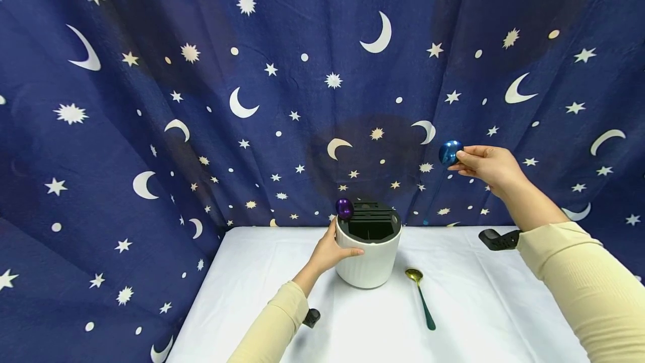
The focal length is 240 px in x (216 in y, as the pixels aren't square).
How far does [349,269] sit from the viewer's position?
57.6 cm

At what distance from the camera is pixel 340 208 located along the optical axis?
541 mm

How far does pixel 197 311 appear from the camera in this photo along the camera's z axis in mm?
592

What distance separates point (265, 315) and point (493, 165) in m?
0.440

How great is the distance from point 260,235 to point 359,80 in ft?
1.954

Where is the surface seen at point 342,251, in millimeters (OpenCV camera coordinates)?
(63, 166, 501)

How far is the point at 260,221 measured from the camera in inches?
31.93

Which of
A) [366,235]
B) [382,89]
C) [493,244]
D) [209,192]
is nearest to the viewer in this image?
[493,244]

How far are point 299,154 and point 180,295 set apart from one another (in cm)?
48.6

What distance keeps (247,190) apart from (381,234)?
0.409 meters

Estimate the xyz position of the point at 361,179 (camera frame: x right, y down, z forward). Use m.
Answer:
(0.130, -0.003, 0.635)

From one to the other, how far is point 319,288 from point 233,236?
349 mm

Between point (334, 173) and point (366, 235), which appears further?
point (334, 173)

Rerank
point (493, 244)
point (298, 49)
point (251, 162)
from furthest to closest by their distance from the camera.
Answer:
point (251, 162), point (298, 49), point (493, 244)

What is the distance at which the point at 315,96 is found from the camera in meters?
0.486

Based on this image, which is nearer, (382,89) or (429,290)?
(382,89)

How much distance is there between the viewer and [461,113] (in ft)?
1.582

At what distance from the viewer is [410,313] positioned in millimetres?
553

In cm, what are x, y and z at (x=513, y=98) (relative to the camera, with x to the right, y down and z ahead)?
(42.8, -19.6, 50.3)

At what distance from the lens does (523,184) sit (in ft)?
1.085

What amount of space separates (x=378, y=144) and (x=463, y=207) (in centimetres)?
36.3

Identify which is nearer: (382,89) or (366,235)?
(382,89)

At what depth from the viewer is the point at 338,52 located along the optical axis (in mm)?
434
